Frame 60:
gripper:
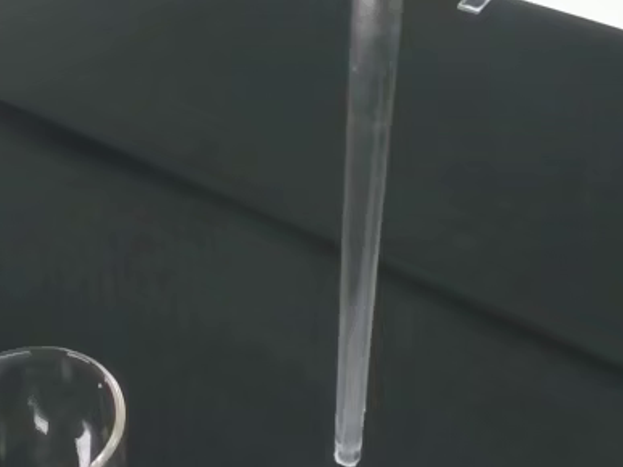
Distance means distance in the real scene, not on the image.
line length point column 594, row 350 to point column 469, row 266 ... 84 millimetres
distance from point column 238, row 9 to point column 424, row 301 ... 335 millimetres
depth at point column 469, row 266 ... 578 millimetres
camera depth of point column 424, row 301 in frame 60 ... 553 millimetres
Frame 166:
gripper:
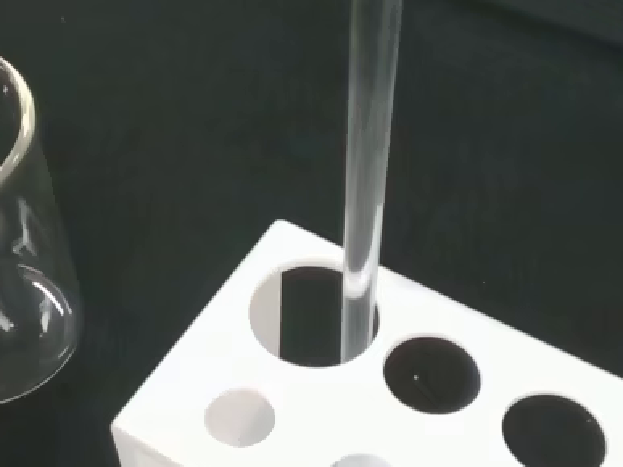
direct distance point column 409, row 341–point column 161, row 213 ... 161 millimetres
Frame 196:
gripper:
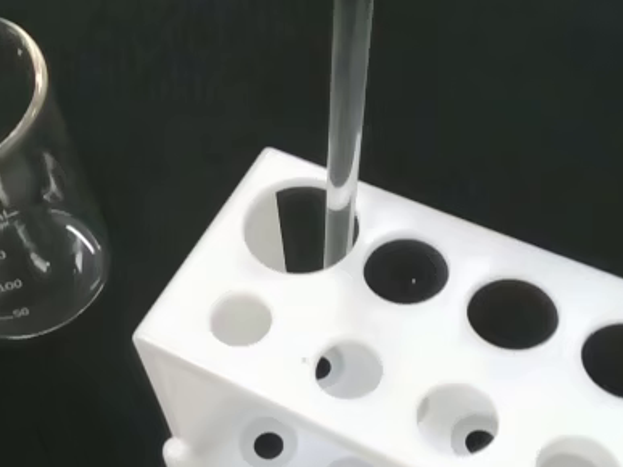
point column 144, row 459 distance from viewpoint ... 327 millimetres
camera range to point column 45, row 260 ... 326 millimetres
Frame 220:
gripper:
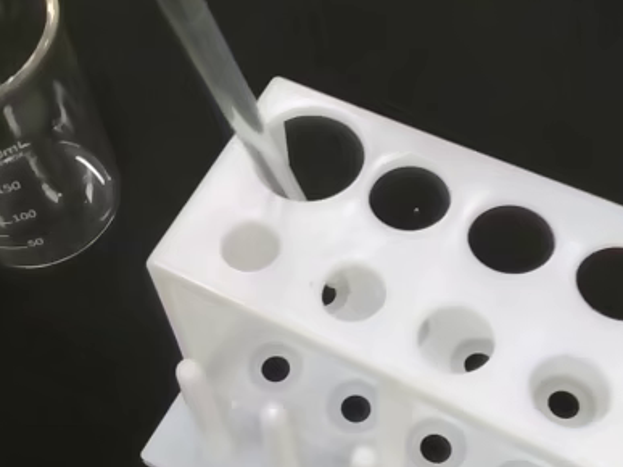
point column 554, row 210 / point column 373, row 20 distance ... 181 millimetres
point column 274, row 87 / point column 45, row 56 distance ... 69 millimetres
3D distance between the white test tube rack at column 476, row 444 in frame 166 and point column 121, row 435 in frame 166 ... 77 millimetres
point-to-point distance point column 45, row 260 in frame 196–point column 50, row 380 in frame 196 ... 48 millimetres
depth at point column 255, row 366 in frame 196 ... 244 millimetres
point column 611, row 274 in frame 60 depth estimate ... 582 millimetres
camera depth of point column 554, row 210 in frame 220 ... 266 millimetres
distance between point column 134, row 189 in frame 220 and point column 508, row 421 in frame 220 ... 199 millimetres
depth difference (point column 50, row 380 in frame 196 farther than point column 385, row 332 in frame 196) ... 98 millimetres
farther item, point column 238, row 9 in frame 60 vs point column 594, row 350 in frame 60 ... point column 238, row 9 in frame 60
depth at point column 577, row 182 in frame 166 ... 385 millimetres
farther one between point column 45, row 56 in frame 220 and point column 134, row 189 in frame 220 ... point column 134, row 189 in frame 220
